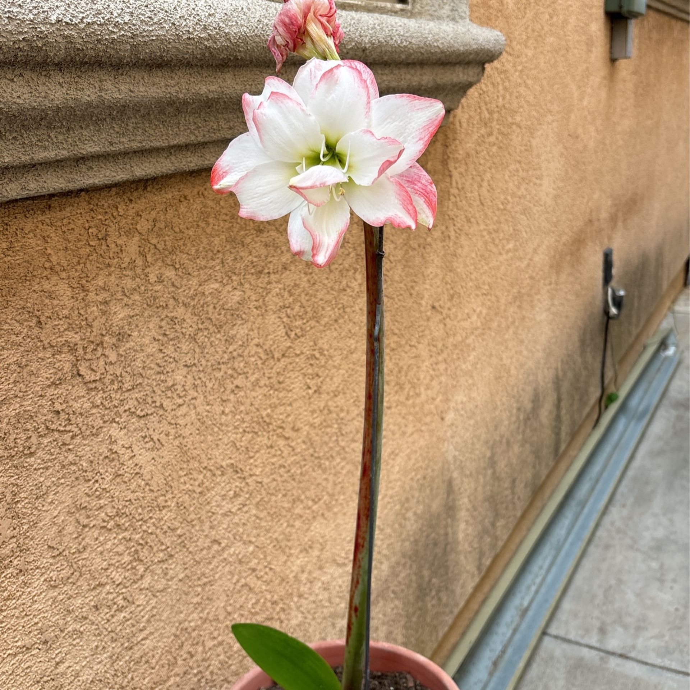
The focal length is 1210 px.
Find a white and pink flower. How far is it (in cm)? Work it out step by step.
Location: (331, 156)
Endpoints: (213, 168), (426, 146)
Span in the image = sqrt((426 - 213)^2 + (168 - 146)^2) = 214 px
Physical span ≈ 19.5 cm
Distance from the camera = focal length * physical span / span in the image = 1210 * 19.5 / 214 = 110.3 cm
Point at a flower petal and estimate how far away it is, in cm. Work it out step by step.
Location: (341, 102)
Endpoints: (334, 146), (344, 65)
Span in the image = sqrt((344 - 334)^2 + (146 - 65)^2) = 82 px
Physical span ≈ 7.4 cm
Distance from the camera = focal length * physical span / span in the image = 1210 * 7.4 / 82 = 109.2 cm
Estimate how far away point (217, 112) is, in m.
1.329
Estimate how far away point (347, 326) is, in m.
1.615
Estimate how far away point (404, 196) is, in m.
1.095
